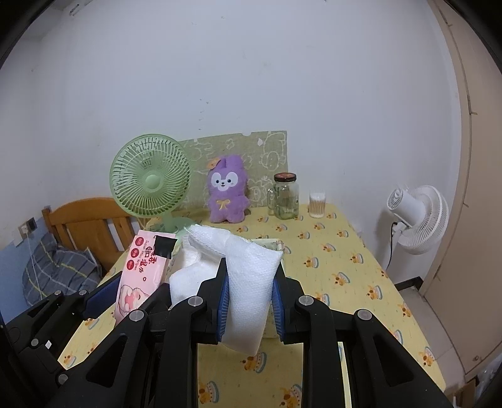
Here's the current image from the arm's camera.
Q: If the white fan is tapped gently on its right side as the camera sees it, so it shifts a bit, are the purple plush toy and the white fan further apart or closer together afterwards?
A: closer together
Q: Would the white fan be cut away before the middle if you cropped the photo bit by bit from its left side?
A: no
